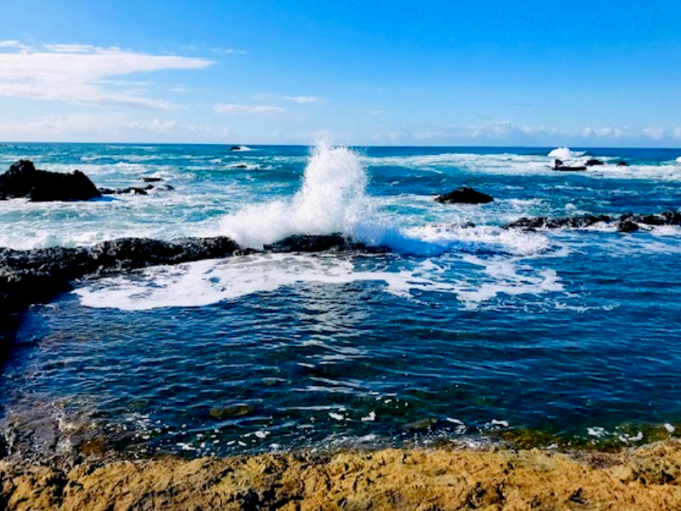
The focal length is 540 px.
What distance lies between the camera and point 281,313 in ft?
37.4

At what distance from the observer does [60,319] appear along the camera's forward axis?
36.0ft

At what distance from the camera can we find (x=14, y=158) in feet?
249

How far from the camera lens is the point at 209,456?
6102mm

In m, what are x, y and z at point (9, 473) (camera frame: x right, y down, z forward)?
(-3.19, 2.10, 5.24)

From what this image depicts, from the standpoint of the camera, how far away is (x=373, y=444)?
634cm

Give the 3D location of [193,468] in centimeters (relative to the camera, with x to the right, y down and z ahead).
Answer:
(-142, 206, 524)

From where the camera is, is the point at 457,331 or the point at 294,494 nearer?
the point at 294,494

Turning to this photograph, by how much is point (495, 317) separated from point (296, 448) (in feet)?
20.5

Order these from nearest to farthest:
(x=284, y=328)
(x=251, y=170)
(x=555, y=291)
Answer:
(x=284, y=328)
(x=555, y=291)
(x=251, y=170)

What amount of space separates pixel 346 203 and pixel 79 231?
1034cm

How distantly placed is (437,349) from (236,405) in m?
3.74

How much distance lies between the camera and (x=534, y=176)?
179ft

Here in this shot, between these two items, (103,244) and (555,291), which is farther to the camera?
(103,244)

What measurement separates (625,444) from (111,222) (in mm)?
21465

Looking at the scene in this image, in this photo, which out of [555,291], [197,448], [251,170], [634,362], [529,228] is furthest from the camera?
[251,170]

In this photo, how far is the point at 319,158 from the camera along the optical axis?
69.7 feet

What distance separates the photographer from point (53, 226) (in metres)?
21.9

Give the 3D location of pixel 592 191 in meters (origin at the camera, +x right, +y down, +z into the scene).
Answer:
(19.18, -4.88, 40.91)

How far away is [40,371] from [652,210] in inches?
1238

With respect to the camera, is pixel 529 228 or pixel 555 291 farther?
pixel 529 228

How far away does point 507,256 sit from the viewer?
17442 mm

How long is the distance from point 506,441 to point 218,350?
5.04 metres
